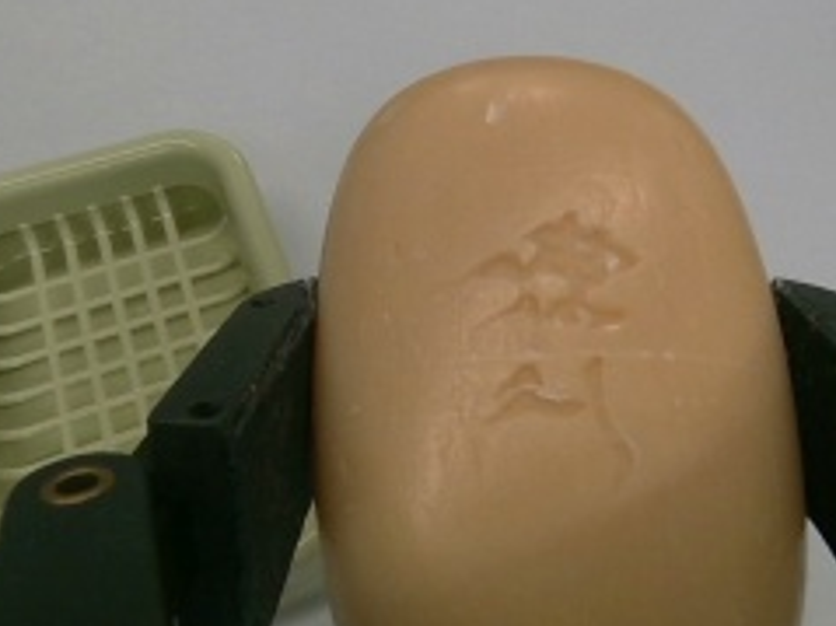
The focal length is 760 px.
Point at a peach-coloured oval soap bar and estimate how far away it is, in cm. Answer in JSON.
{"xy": [561, 505], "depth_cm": 7.1}
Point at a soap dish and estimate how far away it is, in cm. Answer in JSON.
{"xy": [85, 260], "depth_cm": 20.3}
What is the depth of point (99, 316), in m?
0.196
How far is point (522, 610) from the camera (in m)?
0.069
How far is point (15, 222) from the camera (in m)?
0.197
